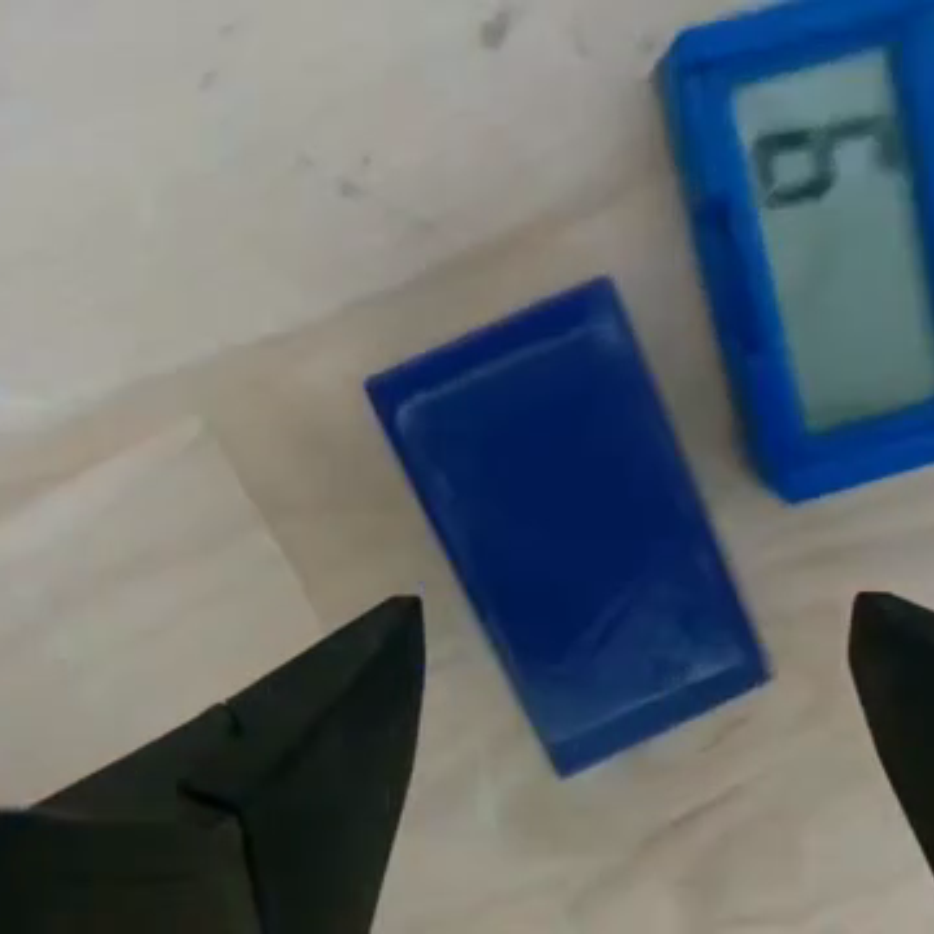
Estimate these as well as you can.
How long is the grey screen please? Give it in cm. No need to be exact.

5 cm.

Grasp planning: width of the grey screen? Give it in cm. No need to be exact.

2 cm.

